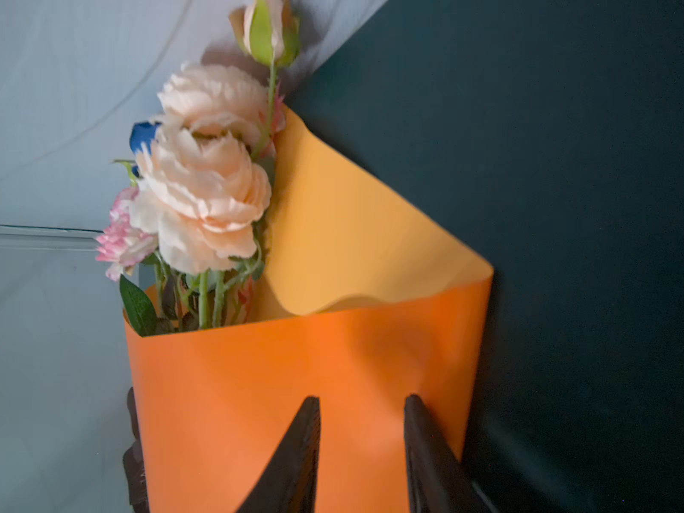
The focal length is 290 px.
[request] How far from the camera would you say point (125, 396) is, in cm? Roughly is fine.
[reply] Looks like 65 centimetres.
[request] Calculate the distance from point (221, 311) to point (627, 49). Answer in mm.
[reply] Close to 207 millimetres.
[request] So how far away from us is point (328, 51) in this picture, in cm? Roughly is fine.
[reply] Looks like 16 centimetres.
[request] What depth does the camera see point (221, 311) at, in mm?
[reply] It's 189 millimetres away.
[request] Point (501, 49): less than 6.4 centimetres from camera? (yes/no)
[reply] No
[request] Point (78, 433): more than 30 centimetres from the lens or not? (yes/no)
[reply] Yes
